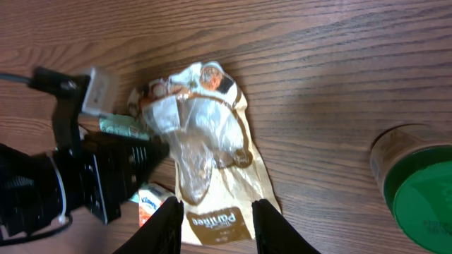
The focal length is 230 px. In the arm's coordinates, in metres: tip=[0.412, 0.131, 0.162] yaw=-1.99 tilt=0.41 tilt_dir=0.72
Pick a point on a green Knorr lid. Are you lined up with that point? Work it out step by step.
Green Knorr lid: pixel (418, 183)
Going straight down, the gripper lands at: (282, 120)
Gap right in the image ≈ 0.094 m
Gap up in the image ≈ -0.010 m
Image right, in the arm's axes = (cos(yaw), sin(yaw)) = (cos(-1.99), sin(-1.99)) = (-0.407, -0.913)
Image up, in the arm's axes = (-sin(yaw), cos(yaw)) = (0.913, -0.407)
Move = gap right × image right + gap up × image up = 0.094 × (-0.407, -0.913) + (-0.010) × (0.913, -0.407) = (-0.047, -0.082) m
New position = tip + move = (0.412, 0.131) + (-0.047, -0.082) = (0.365, 0.049) m
Distance to move = √((-0.047)² + (-0.082)²) = 0.095 m
Lined up (within 0.02 m)? 0.095 ≥ 0.02, so no
